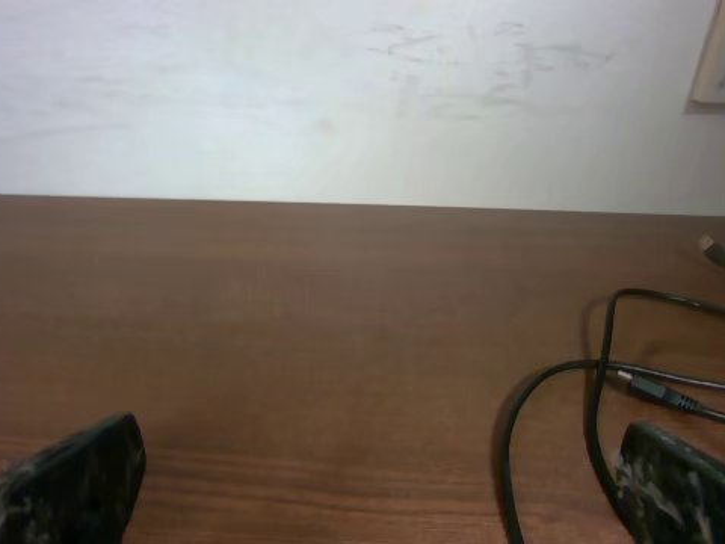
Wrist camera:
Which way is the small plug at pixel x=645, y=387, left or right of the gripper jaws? Confirmed: right.
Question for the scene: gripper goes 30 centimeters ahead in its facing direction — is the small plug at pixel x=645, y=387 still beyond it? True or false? false
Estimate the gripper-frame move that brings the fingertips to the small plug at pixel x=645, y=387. It's 17.9 centimeters to the right, 14.2 centimeters down and 20.2 centimeters forward in the gripper's frame.
